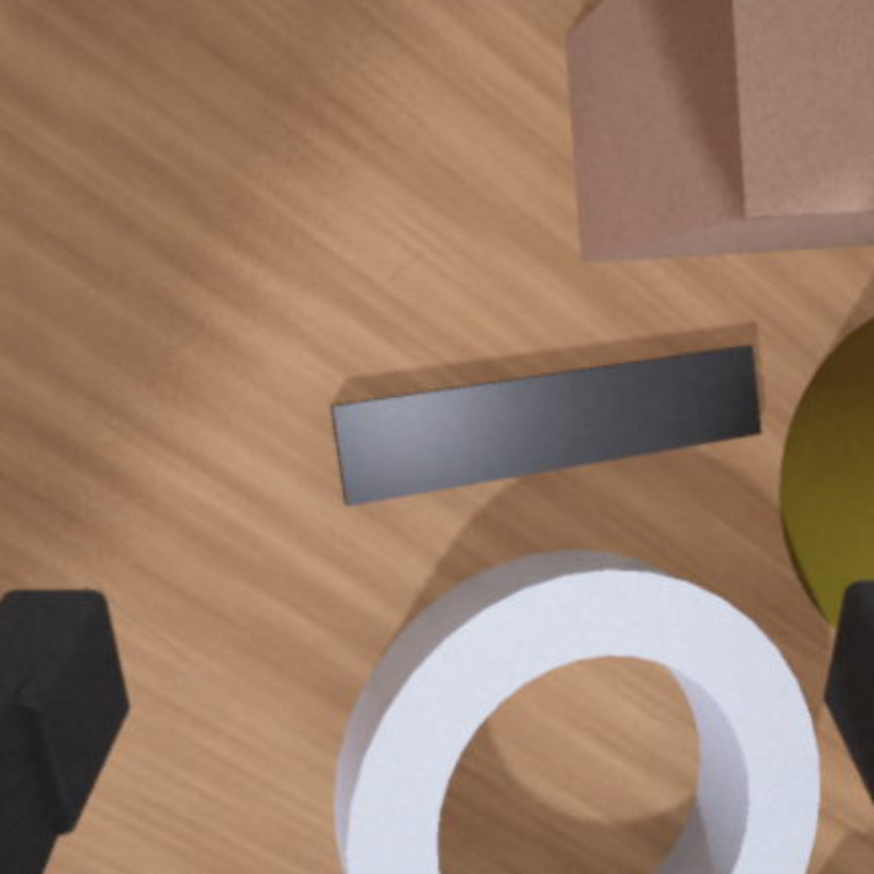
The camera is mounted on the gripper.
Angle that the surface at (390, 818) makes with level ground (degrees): 0 deg
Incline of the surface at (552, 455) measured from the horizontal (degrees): 0 deg
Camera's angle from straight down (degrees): 13 deg
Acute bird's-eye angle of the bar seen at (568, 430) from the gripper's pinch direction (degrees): 7 deg
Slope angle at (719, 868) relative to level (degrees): 90 deg
